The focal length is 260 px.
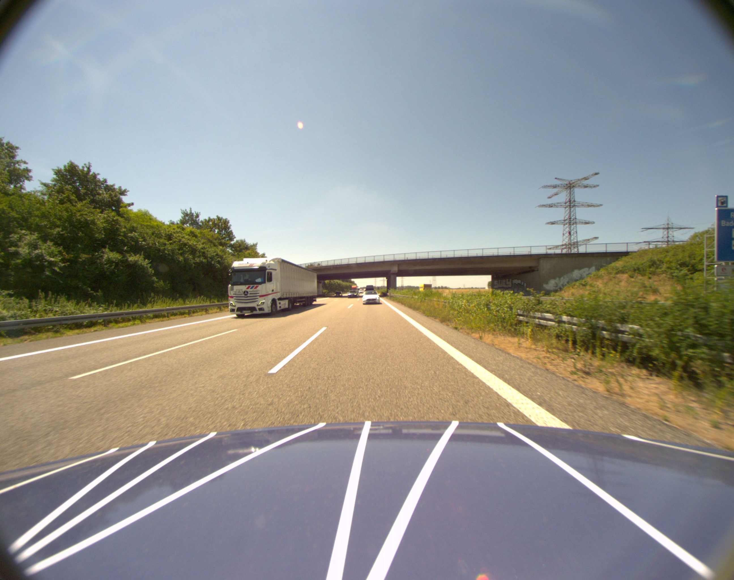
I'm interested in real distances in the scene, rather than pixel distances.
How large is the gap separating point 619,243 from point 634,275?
21.8 ft

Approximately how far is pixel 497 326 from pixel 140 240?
2634cm

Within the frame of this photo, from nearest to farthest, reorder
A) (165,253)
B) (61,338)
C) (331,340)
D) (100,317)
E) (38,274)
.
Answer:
(331,340) → (61,338) → (100,317) → (38,274) → (165,253)

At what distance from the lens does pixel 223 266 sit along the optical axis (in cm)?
2966

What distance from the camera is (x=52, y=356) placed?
24.8 ft

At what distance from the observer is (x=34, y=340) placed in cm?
1015

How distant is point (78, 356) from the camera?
7349 mm

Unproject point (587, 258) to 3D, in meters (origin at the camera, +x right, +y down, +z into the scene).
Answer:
(31.33, -4.89, 36.83)

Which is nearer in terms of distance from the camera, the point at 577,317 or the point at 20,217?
the point at 577,317

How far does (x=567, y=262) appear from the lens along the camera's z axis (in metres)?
37.7

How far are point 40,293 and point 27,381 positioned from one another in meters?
14.7

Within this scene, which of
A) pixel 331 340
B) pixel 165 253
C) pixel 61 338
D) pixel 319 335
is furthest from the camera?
pixel 165 253

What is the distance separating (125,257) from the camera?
18211 mm

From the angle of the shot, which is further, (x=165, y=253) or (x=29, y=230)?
(x=165, y=253)

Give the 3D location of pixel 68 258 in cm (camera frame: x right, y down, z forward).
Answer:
(-1735, -196, 1494)

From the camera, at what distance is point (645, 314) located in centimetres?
410

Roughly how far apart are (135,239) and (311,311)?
15.1 m

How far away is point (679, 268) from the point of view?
28898 mm

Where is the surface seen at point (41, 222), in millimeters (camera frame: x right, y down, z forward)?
(-18997, -4100, 14993)

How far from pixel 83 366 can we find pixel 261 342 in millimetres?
4107

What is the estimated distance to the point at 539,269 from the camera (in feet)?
132

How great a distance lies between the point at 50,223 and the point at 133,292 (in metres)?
5.95

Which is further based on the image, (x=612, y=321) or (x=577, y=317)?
(x=577, y=317)
